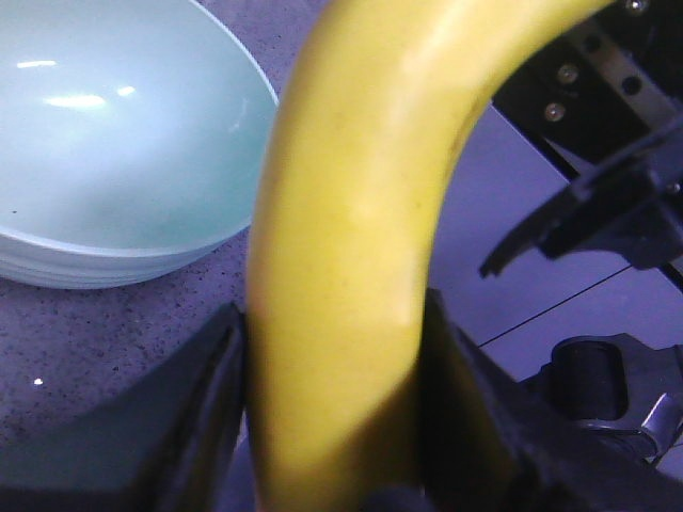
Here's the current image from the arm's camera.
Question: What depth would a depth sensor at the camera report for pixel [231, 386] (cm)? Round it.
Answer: 10

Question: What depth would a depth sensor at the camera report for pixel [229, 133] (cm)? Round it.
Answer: 32

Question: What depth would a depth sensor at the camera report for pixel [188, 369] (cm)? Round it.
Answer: 9

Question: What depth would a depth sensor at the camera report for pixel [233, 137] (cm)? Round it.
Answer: 32

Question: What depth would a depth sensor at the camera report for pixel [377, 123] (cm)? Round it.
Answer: 9

